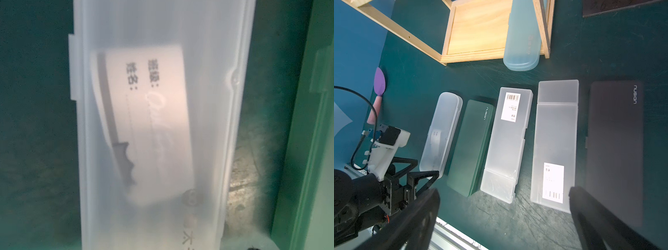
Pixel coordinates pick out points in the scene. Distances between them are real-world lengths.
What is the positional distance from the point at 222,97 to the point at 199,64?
1.8cm

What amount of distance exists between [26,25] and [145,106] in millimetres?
68

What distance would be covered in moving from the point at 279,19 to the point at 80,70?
10.1 centimetres

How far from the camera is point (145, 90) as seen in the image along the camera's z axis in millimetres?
87

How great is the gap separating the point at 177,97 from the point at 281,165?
7.5cm

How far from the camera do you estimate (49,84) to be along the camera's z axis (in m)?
0.10

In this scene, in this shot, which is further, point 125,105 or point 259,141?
point 259,141

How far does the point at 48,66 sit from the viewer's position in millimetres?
98

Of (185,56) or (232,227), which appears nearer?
(185,56)

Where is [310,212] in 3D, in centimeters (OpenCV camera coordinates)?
(7.1, 4.1, 9.6)

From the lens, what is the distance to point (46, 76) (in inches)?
3.88

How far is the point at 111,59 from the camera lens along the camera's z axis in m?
0.09

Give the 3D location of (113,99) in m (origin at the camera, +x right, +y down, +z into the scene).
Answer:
(-0.024, -0.010, 0.087)

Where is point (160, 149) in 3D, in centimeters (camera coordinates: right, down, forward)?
(-0.3, 1.1, 9.3)

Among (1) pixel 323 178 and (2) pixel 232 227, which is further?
(2) pixel 232 227

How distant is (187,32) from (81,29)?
0.153 feet

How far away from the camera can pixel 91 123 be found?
0.289ft

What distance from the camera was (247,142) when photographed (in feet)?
0.36

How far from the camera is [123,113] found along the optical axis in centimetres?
8.8

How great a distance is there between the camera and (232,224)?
0.12 metres
